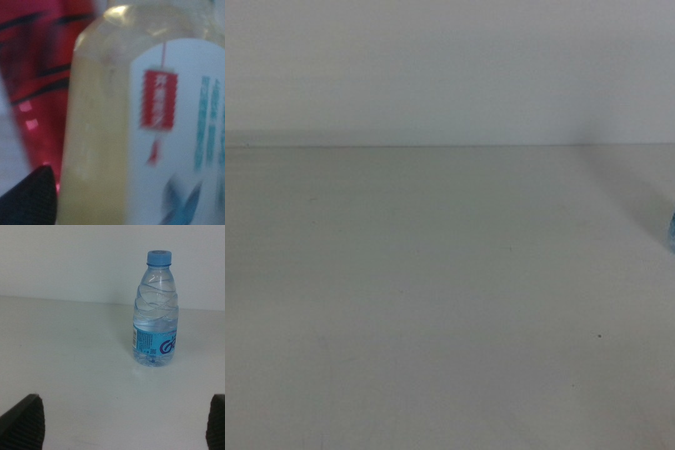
TCP correction for the red soda can @ (35, 69) (centimeters; use signs: + is right and down): (-6.5, -3.4)
range to the yellow juice bottle @ (148, 125) from gripper tips (centimeters): 4.2
the red soda can @ (35, 69) depth (from camera) (centimeters): 17.5
